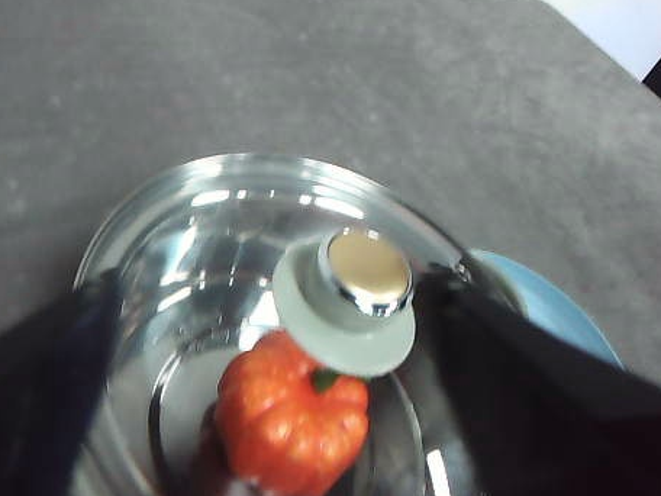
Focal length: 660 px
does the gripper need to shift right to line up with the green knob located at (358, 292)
Yes.

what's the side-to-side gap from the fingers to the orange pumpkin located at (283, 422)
Right: 0.2 inches.

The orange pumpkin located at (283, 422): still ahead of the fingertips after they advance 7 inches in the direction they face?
No.

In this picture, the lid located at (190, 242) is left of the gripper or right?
Left.

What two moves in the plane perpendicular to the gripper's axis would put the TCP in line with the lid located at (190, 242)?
Left: 1.8 inches, down: 4.2 inches.

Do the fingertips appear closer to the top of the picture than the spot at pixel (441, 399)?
Yes.

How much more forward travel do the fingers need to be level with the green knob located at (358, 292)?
About 4.6 inches.

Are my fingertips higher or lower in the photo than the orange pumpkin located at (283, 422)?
Higher.

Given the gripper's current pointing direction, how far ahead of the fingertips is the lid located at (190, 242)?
About 8.5 inches.

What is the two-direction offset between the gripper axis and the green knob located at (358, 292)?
Right: 1.4 inches, down: 3.0 inches.

